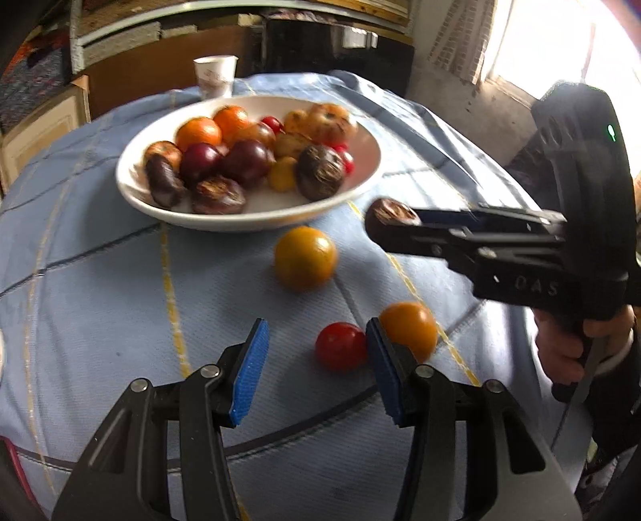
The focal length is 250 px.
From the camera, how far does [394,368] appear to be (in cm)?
7.6

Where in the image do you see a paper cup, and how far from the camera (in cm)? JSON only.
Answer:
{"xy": [214, 76], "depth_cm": 29.6}

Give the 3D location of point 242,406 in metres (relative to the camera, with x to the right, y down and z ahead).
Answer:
(-0.026, 0.049, 0.072)

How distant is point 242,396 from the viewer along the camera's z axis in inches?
2.88

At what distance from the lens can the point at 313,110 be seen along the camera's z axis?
18.7cm

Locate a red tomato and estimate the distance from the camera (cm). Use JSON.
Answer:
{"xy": [341, 347], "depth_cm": 11.3}

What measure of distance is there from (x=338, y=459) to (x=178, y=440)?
0.085 meters

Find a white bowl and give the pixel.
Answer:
(361,176)

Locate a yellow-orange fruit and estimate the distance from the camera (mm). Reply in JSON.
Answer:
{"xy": [305, 257], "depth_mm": 134}

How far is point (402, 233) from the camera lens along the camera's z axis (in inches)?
5.25

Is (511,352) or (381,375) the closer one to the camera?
(381,375)

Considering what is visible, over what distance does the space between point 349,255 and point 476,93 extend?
5.117 feet

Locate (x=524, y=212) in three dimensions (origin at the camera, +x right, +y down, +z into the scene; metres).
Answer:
(0.151, -0.038, 0.129)

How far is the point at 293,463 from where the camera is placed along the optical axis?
95mm

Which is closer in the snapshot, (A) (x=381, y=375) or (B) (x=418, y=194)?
(A) (x=381, y=375)

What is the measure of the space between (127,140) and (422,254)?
1.301ft

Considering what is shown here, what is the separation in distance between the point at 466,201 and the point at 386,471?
0.951ft

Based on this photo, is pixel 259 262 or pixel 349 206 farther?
pixel 349 206

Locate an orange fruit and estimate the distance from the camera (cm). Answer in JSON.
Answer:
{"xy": [411, 327], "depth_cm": 11.1}

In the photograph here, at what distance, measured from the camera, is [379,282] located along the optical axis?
0.557 ft

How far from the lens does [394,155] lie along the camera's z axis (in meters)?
0.291

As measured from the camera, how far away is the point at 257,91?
1.260 feet
